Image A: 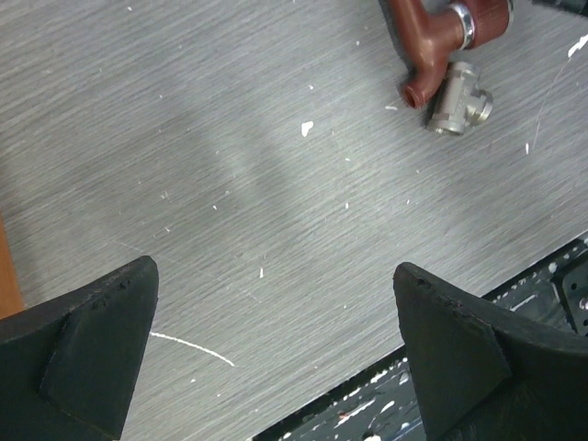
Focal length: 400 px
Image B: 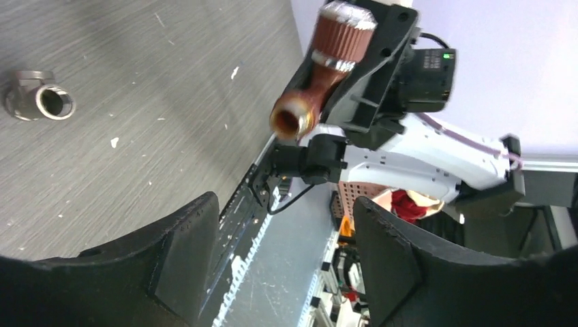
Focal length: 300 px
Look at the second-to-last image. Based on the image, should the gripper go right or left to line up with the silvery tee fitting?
right
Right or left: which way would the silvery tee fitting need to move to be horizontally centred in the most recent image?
right
